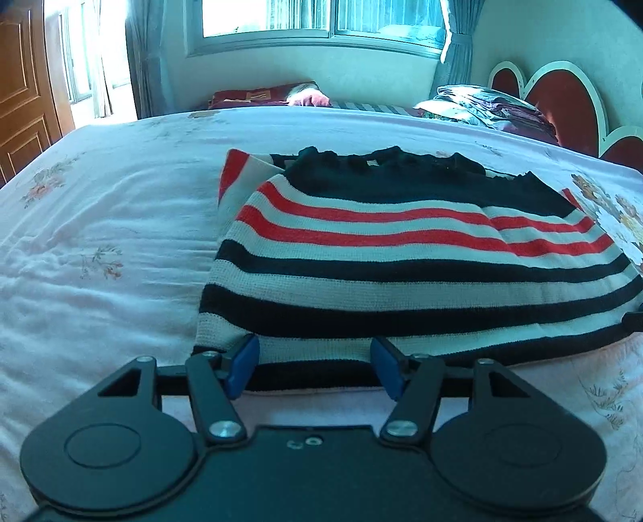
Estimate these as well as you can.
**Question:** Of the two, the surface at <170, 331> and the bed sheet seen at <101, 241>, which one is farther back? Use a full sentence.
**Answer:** Of the surface at <170, 331> and the bed sheet seen at <101, 241>, the one farther from the camera is the bed sheet seen at <101, 241>.

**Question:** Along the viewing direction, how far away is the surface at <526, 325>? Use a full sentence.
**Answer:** In camera coordinates, the surface at <526, 325> has a depth of 0.172 metres.

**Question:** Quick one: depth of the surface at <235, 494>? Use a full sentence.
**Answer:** The surface at <235, 494> appears at a camera distance of 0.042 metres.

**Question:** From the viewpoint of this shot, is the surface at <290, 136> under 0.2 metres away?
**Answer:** no

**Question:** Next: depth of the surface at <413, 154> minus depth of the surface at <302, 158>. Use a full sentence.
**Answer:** Compared with the surface at <302, 158>, the surface at <413, 154> is farther from the lens by 0.074 metres.

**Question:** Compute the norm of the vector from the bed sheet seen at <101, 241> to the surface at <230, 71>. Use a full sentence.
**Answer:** The segment joining the bed sheet seen at <101, 241> and the surface at <230, 71> has a length of 1.786 metres.

